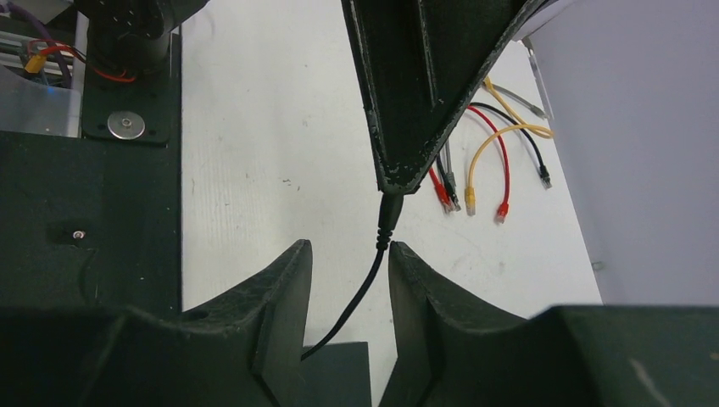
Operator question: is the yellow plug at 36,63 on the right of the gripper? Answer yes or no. no
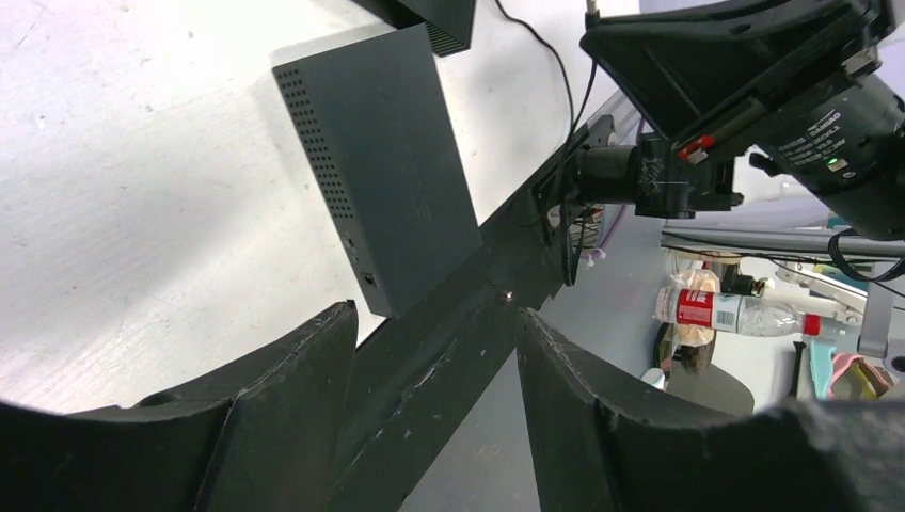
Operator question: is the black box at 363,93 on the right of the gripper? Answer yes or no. no
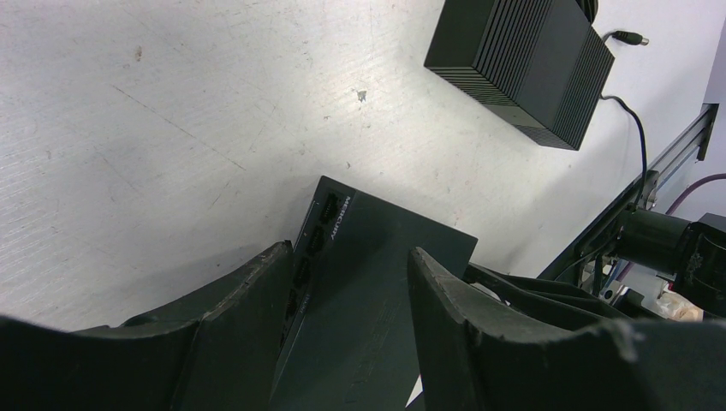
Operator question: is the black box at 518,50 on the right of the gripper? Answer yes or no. yes
